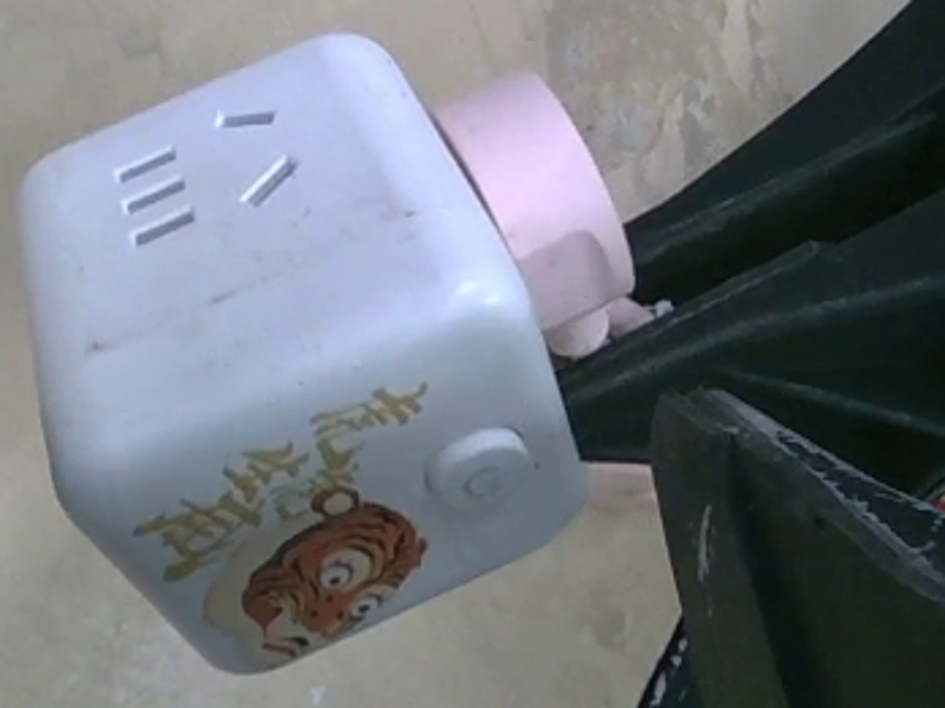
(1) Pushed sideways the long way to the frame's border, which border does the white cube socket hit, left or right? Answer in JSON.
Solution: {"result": "right"}
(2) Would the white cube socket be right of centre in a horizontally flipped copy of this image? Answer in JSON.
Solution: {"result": "yes"}
